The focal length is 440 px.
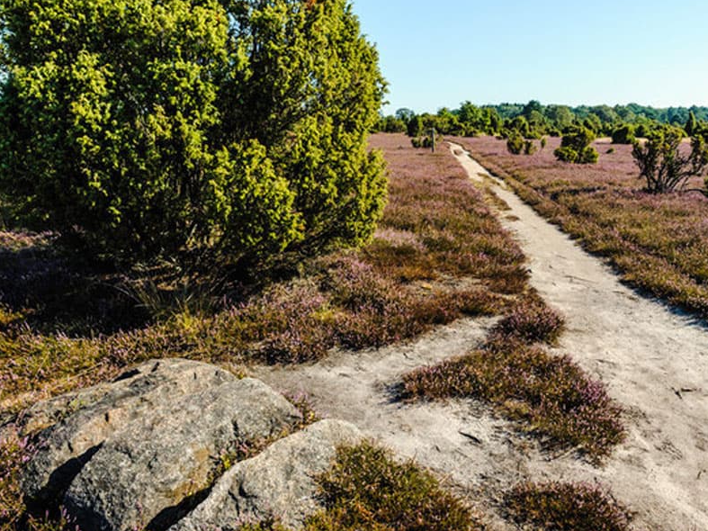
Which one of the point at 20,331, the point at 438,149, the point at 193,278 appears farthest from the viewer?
the point at 438,149

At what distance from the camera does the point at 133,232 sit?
6.93 metres

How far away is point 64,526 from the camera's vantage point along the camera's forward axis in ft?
12.7

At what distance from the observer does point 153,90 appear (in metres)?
6.50

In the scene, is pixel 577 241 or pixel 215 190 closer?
pixel 215 190

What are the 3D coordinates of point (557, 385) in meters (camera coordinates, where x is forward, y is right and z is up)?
(6.12, 2.87, -1.68)

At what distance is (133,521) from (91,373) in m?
3.27

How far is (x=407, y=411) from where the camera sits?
18.9 ft

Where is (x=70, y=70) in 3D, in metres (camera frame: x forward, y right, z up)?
(6.00, -3.88, 2.68)

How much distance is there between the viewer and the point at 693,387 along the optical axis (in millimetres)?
6459

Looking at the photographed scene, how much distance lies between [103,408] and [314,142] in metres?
5.17

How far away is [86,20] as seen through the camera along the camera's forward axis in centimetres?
626

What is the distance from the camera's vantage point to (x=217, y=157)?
6794 millimetres

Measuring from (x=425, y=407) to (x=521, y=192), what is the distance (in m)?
22.0

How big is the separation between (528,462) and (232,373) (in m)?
3.77

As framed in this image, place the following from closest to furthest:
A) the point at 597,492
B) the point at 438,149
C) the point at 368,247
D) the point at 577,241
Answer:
the point at 597,492, the point at 368,247, the point at 577,241, the point at 438,149

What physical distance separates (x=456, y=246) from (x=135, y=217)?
8966 mm

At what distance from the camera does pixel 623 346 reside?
7.65 meters

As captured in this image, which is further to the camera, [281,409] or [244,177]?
[244,177]

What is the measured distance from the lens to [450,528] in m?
3.84

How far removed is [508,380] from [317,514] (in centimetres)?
361

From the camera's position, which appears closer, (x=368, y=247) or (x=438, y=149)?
(x=368, y=247)

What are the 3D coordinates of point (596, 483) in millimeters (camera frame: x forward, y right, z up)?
(4483, 2495, -2227)
